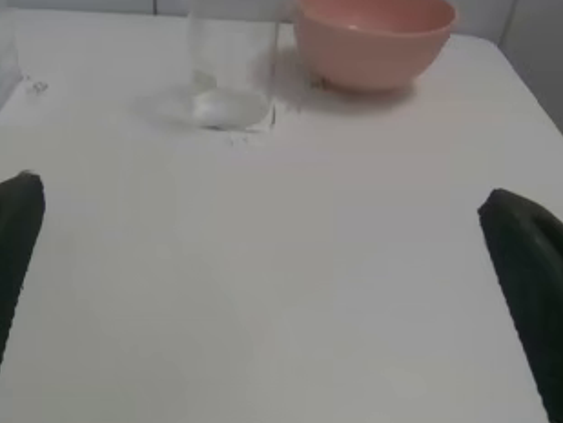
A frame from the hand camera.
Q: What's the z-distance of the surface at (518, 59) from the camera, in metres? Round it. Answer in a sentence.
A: The surface at (518, 59) appears at a camera distance of 0.73 metres.
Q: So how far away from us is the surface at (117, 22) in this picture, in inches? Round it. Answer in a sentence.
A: The depth of the surface at (117, 22) is 26 inches.
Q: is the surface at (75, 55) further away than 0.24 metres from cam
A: yes
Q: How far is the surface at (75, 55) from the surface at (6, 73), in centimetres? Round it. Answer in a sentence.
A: The vector from the surface at (75, 55) to the surface at (6, 73) has a length of 9 centimetres.
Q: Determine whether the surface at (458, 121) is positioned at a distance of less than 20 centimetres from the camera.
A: no
